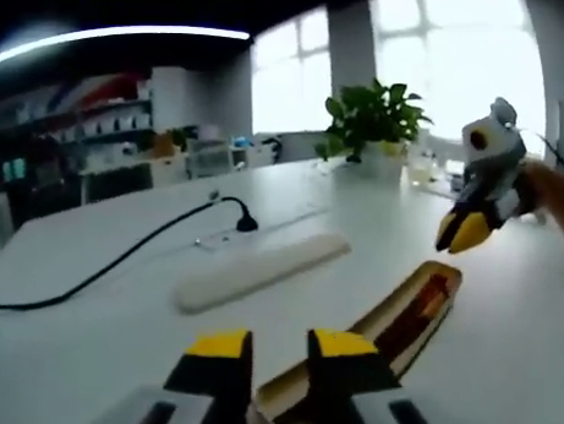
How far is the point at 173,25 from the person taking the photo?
2645 millimetres

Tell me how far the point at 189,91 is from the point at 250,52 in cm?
153.4

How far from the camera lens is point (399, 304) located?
21.1cm

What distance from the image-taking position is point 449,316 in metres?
0.190

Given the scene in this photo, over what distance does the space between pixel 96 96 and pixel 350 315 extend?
5074mm

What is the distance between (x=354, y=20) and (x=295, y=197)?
9.377 ft

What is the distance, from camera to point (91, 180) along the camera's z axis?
239.5cm

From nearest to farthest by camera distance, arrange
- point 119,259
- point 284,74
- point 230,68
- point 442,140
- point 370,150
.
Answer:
1. point 119,259
2. point 370,150
3. point 442,140
4. point 284,74
5. point 230,68

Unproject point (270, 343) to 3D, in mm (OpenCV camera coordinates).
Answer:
(-9, 106, 187)

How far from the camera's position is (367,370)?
0.075 m

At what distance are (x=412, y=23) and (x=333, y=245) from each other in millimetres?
2749

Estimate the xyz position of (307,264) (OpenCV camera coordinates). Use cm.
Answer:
(3.2, 6.4, 31.0)

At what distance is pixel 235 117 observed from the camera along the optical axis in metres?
4.526

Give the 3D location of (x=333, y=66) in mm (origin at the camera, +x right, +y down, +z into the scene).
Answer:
(617, -1754, 2702)

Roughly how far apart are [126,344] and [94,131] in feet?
15.599

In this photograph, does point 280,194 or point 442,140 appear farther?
point 442,140

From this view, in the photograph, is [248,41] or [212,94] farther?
[212,94]

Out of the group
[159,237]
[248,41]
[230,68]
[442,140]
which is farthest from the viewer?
[230,68]

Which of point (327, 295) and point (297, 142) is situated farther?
point (297, 142)

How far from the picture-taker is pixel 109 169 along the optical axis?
2.258 meters

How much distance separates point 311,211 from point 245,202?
0.543 ft

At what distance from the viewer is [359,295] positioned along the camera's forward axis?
24.3cm

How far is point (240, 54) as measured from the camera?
401.0 centimetres
